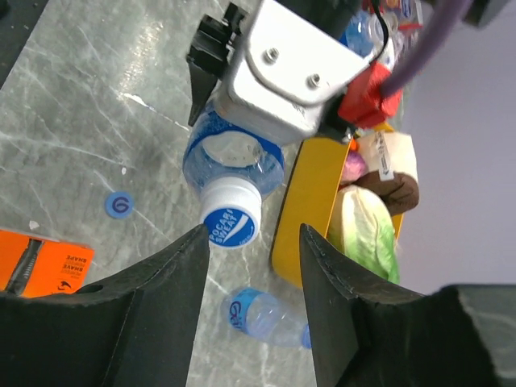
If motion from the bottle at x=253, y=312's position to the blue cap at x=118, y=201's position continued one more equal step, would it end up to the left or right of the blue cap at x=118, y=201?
Left
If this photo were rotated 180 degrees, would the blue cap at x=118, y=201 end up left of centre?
No
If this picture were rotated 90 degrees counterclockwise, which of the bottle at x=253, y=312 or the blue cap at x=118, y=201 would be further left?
The blue cap
